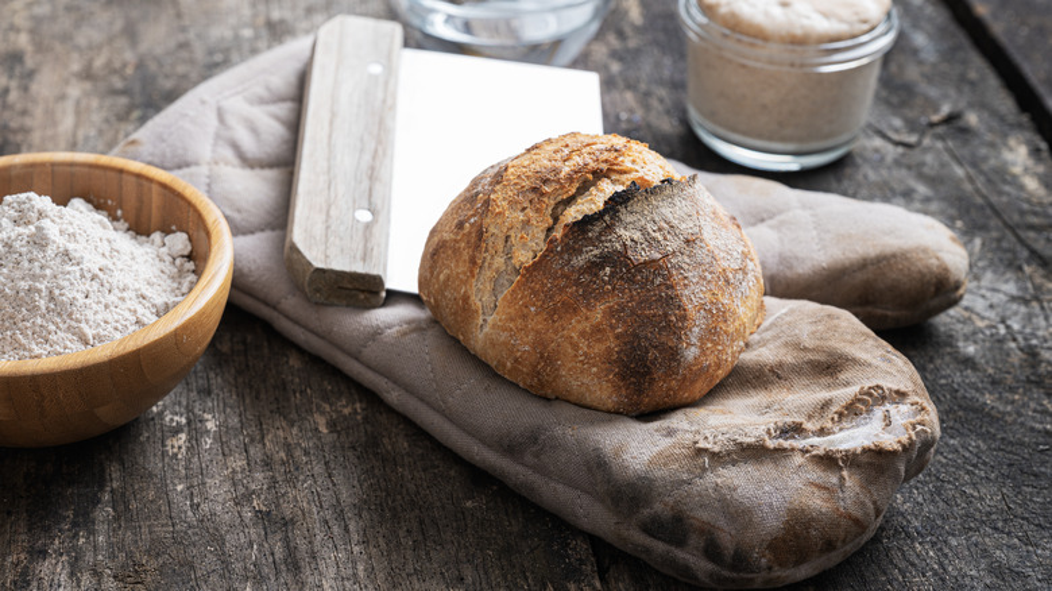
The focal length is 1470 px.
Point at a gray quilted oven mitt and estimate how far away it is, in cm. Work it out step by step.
Position in the image: (621, 470)
Edges: (115, 153), (931, 456)
Size in the image = sqrt((931 - 115)^2 + (456 - 153)^2) = 870 px
True size: about 29.6 cm
Distance = focal length * true size / size in the image = 1470 * 29.6 / 870 = 50.0 cm
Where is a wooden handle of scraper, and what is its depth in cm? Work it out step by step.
Position in the image: (344, 165)
Edges: (333, 302), (358, 19)
Size in the image = sqrt((358 - 333)^2 + (302 - 19)^2) = 284 px
True size: about 10.9 cm
Distance = focal length * true size / size in the image = 1470 * 10.9 / 284 = 56.4 cm
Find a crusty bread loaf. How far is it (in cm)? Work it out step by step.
Position in the image: (595, 277)
Edges: (430, 234), (762, 317)
Size in the image = sqrt((762 - 430)^2 + (317 - 234)^2) = 342 px
True size: about 11.3 cm
Distance = focal length * true size / size in the image = 1470 * 11.3 / 342 = 48.6 cm
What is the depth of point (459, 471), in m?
0.506
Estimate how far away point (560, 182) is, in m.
0.497
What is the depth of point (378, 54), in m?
0.626
